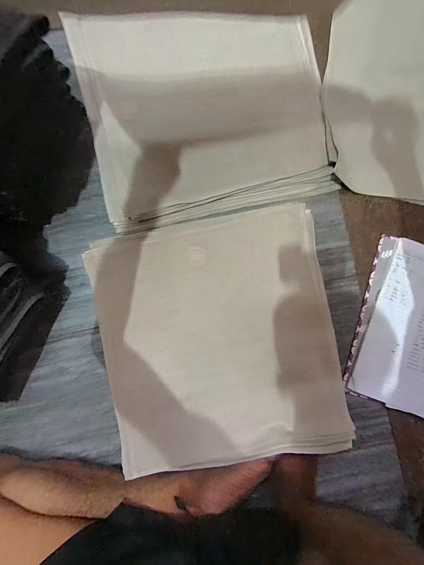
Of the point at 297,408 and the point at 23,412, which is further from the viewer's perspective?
the point at 23,412

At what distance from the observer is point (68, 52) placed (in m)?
0.526

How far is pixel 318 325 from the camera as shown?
47.0 cm

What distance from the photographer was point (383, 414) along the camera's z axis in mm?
498

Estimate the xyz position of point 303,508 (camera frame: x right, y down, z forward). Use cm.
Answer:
(15.9, 39.1, 45.9)

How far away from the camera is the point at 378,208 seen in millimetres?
512

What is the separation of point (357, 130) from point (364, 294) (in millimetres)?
307

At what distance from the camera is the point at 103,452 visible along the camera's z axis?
49.9 cm

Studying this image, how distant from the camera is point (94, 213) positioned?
1.720 feet

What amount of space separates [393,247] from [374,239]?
0.036 metres

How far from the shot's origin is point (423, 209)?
517 millimetres

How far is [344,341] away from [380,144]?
40.4cm

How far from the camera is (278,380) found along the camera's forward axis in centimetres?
46.9

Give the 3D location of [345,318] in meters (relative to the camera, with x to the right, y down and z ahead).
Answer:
(0.256, 0.069, 0.510)

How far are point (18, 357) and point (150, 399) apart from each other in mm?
241

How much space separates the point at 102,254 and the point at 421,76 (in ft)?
2.286

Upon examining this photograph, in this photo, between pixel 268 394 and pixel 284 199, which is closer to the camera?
pixel 268 394

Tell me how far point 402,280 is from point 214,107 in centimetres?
48.8

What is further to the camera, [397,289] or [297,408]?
[397,289]

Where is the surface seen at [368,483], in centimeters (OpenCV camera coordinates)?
(28.6, 36.8, 48.6)

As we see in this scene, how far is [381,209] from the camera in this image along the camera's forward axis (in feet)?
1.678
